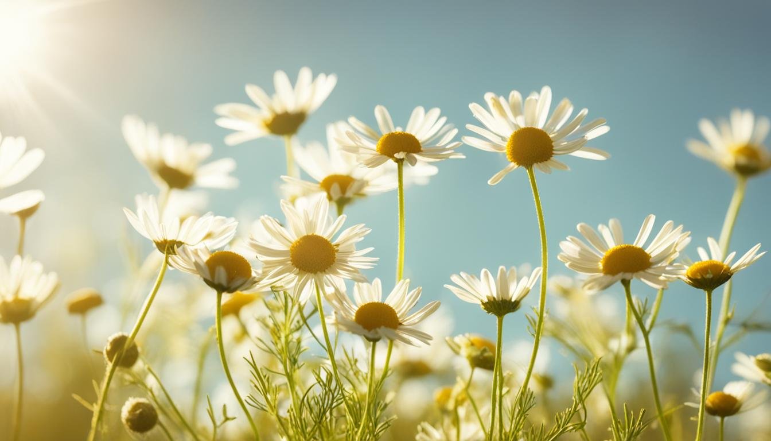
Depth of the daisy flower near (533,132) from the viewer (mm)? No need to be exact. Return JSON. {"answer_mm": 221}
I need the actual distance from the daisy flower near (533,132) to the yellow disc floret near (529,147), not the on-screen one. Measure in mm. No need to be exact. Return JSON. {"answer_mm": 5}
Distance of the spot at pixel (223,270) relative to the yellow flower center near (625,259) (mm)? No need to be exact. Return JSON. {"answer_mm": 92}
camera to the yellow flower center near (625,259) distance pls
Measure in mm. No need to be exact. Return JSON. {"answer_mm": 207}
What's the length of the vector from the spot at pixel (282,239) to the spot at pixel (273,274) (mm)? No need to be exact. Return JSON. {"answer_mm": 10}
